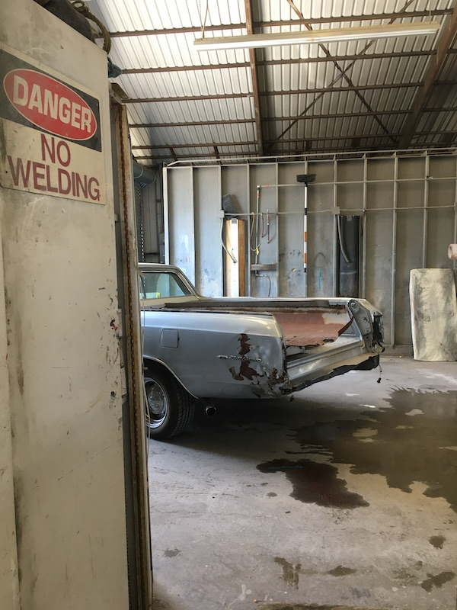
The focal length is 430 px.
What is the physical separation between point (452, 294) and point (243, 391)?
20.5 ft

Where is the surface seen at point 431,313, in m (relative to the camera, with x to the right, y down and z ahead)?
(3.78, 0.15, 7.96)

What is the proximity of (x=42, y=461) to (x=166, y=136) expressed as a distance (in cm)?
918

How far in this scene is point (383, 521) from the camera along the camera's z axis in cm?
264

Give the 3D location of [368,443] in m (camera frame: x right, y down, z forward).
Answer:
(1.25, 1.24, 3.82)

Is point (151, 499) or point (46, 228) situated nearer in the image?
point (46, 228)

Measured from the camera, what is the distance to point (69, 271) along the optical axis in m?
1.35

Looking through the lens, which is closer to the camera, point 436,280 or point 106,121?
point 106,121

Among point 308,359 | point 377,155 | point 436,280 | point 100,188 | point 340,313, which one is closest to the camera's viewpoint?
point 100,188

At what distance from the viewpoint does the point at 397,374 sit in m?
6.59

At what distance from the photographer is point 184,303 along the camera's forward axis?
511 cm

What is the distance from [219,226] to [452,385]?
16.7ft

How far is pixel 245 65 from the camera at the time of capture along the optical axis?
746 cm

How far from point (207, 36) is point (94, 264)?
6.97 m

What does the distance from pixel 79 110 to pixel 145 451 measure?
53.2 inches

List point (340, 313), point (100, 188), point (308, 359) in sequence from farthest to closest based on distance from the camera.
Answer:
point (340, 313) → point (308, 359) → point (100, 188)

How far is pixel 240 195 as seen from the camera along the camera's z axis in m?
8.69

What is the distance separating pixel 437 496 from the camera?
291 cm

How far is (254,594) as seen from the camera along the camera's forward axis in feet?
6.69

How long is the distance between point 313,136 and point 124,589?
30.5ft

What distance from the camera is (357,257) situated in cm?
838

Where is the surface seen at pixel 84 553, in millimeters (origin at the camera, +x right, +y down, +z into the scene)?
(-473, 815, 1400)
